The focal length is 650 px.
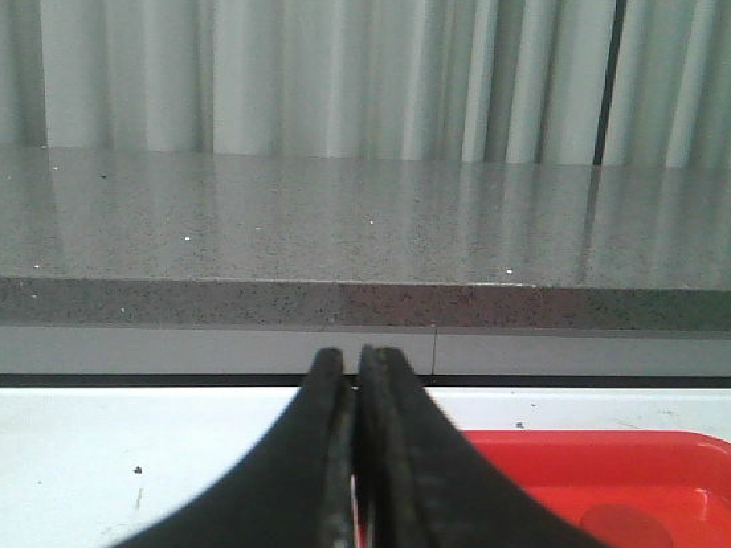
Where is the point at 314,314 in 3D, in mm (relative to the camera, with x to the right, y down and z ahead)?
(-42, 33, 535)

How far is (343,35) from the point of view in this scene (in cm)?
105.1

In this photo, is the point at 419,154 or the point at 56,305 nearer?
the point at 56,305

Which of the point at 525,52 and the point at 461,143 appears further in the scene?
the point at 461,143

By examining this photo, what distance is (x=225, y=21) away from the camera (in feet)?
3.36

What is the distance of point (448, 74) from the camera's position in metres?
1.06

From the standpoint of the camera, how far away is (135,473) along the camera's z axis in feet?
1.44

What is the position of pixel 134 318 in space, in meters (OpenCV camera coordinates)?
(-0.187, 0.036, 0.529)

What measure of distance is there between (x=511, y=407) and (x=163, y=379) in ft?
0.96

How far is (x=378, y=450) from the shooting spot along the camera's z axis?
0.09 meters

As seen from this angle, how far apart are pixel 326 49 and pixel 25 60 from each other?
1.595 ft

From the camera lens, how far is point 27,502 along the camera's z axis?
0.41 m

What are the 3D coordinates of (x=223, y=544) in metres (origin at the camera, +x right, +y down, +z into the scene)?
(-0.013, 0.025, 0.061)

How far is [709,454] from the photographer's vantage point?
1.441 feet

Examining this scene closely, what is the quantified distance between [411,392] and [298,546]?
42mm

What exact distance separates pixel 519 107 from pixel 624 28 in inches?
7.74

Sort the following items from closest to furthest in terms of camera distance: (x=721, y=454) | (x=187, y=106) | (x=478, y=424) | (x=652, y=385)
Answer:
(x=721, y=454) → (x=478, y=424) → (x=652, y=385) → (x=187, y=106)

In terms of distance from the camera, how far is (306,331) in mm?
545

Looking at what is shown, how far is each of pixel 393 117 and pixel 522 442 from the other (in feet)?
2.45

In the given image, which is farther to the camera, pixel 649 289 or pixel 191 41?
pixel 191 41

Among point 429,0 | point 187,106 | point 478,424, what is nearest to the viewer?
point 478,424

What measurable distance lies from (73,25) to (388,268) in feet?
2.47

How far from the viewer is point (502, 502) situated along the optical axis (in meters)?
0.07
